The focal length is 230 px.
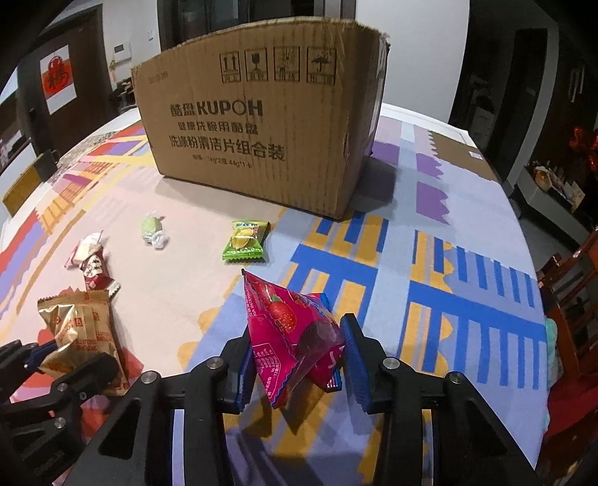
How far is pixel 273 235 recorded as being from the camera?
0.588 ft

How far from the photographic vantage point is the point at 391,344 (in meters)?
0.126

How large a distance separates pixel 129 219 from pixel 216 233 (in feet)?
0.393

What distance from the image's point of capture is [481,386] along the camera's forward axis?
0.327 feet

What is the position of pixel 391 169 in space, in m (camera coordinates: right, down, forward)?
(0.106, -0.106, 0.248)

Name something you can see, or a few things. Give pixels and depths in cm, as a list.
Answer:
- pink strawberry snack packet (284, 329): 7.6 cm
- cardboard box (254, 131): 14.6 cm

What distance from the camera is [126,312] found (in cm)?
13.3

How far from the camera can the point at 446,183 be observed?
0.237 metres

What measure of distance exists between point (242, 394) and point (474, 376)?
0.144 m

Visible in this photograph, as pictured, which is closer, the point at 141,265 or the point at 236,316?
the point at 236,316

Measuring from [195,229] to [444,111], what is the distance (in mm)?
1376

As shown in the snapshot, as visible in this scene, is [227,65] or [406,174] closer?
[227,65]

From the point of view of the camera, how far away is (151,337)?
4.91 inches

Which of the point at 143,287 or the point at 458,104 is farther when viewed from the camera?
the point at 458,104

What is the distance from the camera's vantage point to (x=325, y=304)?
5.30 inches

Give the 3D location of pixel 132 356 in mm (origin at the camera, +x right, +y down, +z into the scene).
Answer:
(-115, 67, 114)

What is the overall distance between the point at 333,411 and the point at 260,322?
0.232 ft

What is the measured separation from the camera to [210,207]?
0.202 m
